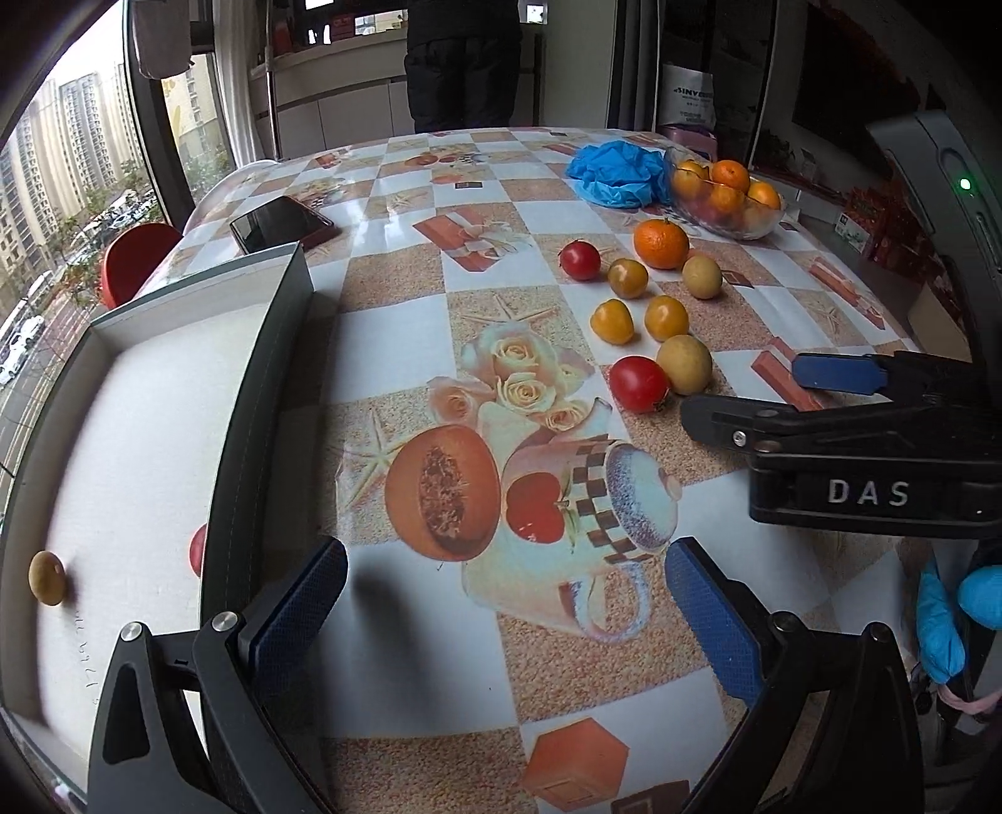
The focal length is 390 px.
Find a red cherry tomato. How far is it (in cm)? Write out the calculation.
Location: (638, 382)
Endpoints: (639, 356), (639, 412)
Span in pixels = 412 - 356 = 56 px
Actual span ~ 2.2 cm
Depth = focal length * actual span / span in pixels = 390 * 2.2 / 56 = 15.3 cm
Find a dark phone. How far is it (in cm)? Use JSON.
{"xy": [283, 218], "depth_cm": 27.2}
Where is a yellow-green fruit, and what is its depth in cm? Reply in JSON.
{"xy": [701, 272], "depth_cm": 19.1}
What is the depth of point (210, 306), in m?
0.19
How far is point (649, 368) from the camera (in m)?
0.14
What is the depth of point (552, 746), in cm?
8.3
